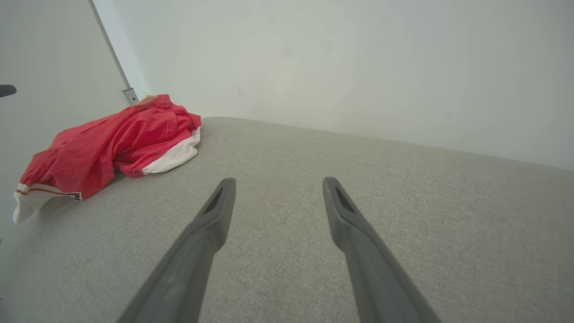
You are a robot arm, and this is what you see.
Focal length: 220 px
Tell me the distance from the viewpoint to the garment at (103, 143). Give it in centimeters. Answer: 32.6 cm
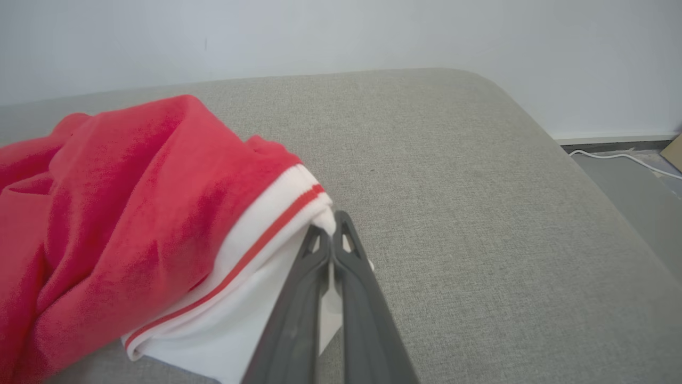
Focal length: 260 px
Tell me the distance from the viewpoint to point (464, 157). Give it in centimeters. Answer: 24.2 cm
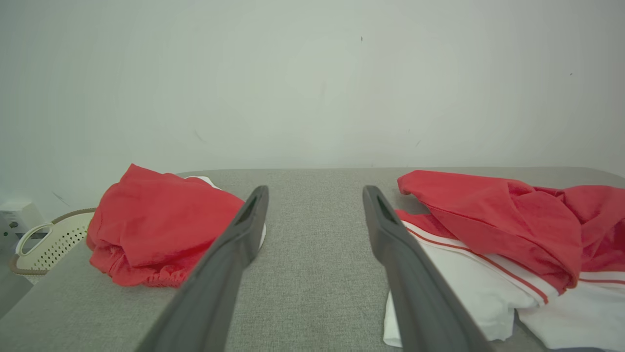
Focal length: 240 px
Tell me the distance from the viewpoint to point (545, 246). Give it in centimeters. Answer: 18.5 cm
